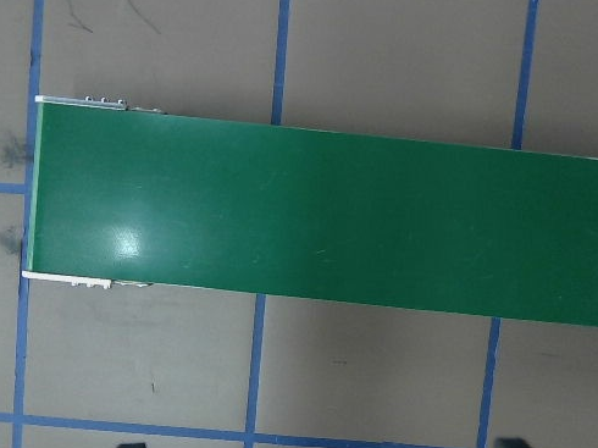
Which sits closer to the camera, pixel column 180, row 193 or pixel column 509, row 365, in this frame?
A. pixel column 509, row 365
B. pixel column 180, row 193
B
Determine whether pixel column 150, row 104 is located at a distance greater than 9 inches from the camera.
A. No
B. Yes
B
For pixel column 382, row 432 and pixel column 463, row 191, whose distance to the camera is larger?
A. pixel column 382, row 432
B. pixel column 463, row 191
A
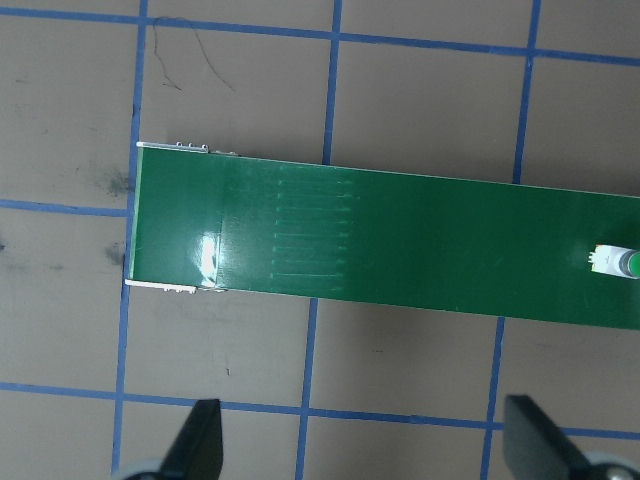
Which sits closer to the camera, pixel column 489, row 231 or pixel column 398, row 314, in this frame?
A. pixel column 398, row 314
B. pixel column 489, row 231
B
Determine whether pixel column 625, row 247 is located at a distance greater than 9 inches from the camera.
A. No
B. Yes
B
